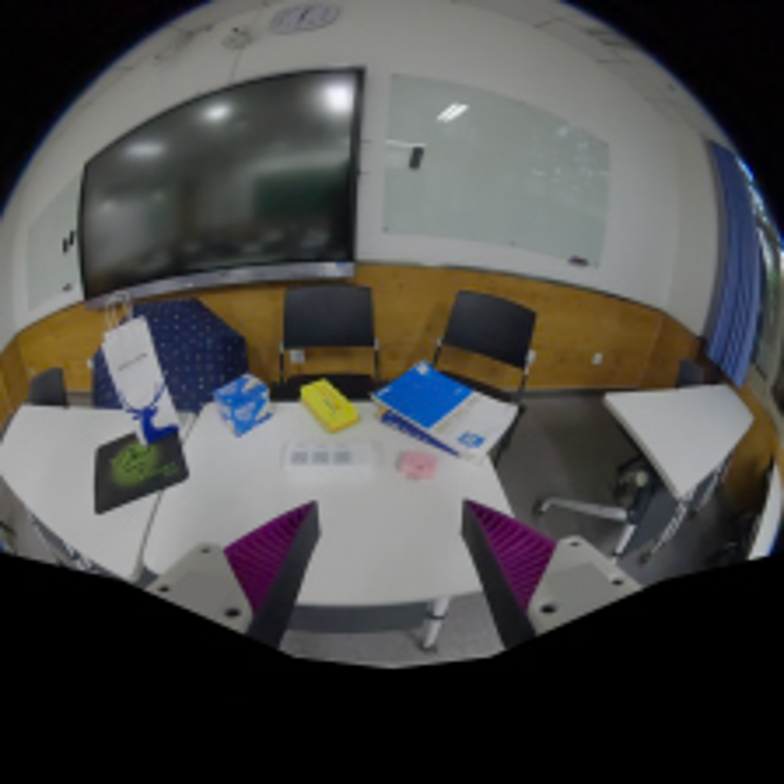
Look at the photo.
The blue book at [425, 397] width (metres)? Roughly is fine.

0.17 m

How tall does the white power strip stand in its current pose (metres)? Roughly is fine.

0.03 m

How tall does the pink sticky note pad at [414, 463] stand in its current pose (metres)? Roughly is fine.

0.02 m

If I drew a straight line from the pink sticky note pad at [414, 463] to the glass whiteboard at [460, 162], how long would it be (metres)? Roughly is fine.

1.51 m

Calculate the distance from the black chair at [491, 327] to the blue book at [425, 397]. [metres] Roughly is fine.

0.84 m

